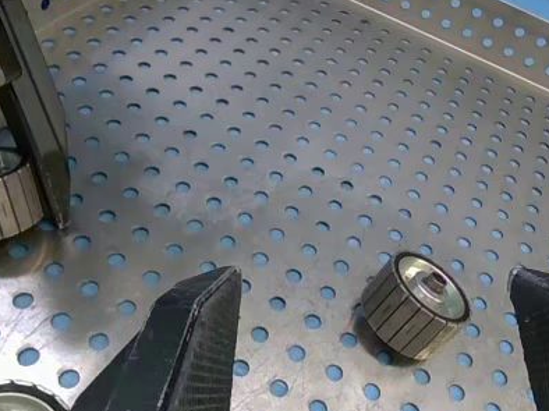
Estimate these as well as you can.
Quick check: width of the loose roller?
[A] 3.3 cm
[B] 1.9 cm
[C] 0.6 cm
[D] 1.1 cm
Answer:
A
